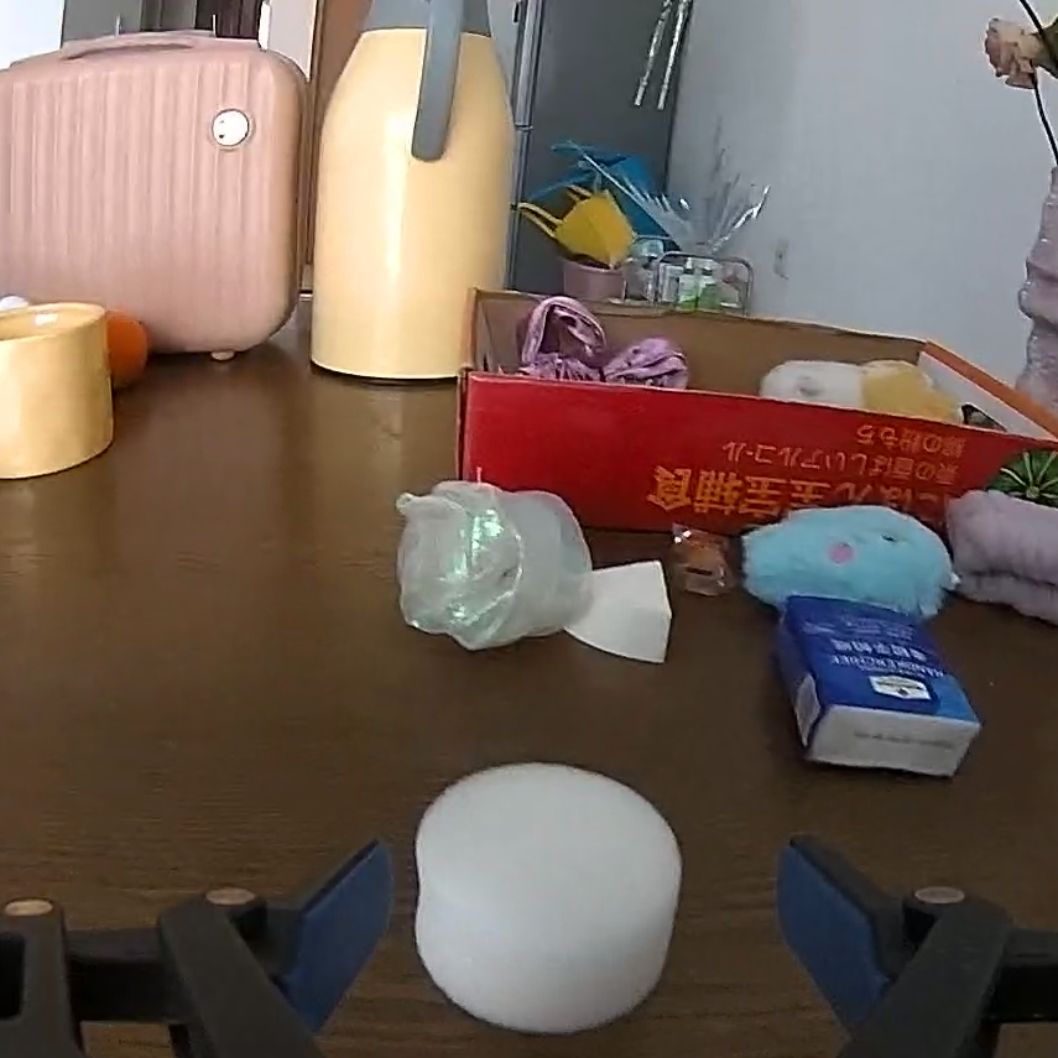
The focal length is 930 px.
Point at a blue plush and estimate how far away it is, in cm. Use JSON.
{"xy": [848, 566], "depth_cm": 33.9}
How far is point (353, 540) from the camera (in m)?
0.384
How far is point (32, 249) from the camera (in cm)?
53.0
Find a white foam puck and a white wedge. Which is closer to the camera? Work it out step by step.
White foam puck: pixel (547, 931), depth ≈ 17.4 cm
White wedge: pixel (631, 615), depth ≈ 32.1 cm
Depths: 17.4 < 32.1
Closer: white foam puck
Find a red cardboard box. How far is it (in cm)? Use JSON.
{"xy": [767, 454], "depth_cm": 40.1}
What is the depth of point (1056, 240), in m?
0.676
